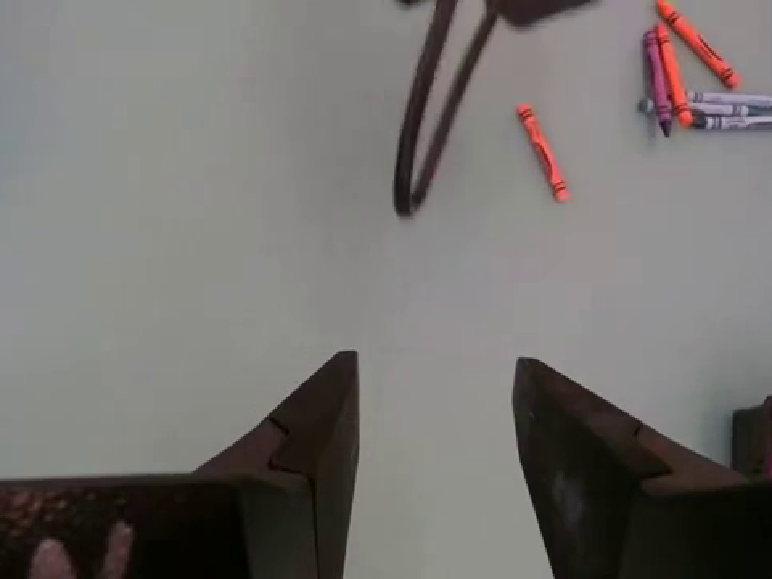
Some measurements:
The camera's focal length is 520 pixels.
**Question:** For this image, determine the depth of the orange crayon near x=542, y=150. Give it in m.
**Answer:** 0.390

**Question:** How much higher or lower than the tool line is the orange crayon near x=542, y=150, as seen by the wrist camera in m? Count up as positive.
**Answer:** 0.018

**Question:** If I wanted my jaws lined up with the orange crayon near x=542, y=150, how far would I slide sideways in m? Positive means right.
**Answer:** 0.109

